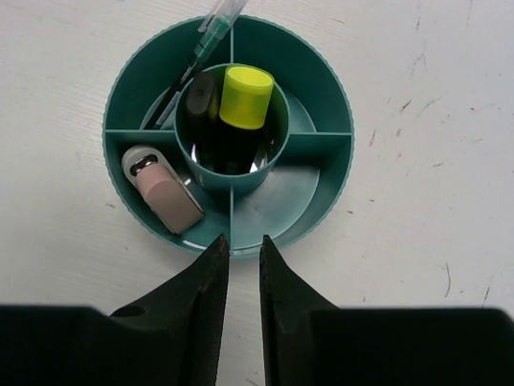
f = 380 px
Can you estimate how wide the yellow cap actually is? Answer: 1.0 in or so.
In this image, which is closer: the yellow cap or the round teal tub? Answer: Going with the yellow cap.
